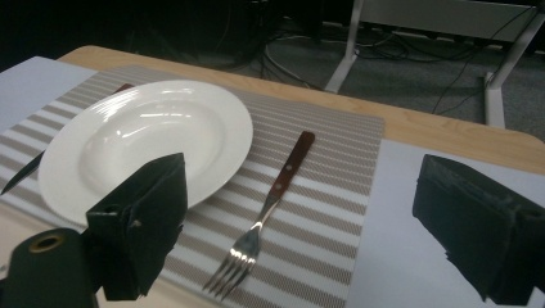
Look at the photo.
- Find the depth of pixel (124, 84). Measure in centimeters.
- Roughly 43.0 cm.
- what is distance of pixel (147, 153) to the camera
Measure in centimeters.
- 31.7 cm, roughly.
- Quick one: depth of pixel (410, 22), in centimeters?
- Its depth is about 140.4 cm.
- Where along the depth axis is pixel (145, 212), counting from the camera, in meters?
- It's 0.068 m away.
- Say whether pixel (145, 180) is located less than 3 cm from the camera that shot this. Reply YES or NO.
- NO
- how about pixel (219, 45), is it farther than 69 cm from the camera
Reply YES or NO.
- YES
